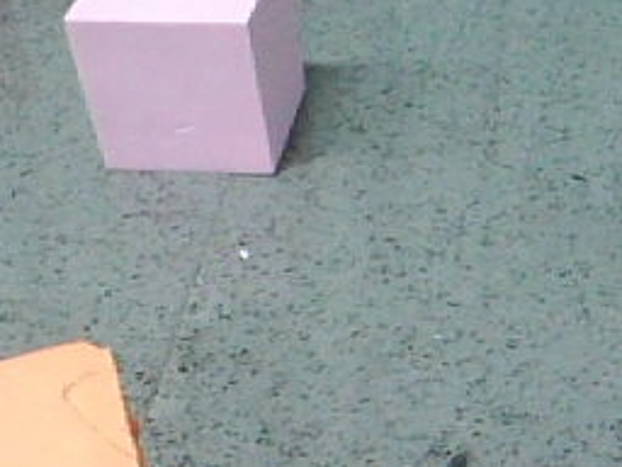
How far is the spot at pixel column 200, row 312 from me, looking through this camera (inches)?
14.8 inches
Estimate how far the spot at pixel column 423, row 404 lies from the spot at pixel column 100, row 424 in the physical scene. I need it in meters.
0.108 meters
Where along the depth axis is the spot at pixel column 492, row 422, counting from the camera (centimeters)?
32.5 centimeters
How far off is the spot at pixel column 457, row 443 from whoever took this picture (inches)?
12.6 inches
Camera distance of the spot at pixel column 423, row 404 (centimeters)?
33.3 centimeters
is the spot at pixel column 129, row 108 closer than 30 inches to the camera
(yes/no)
Yes
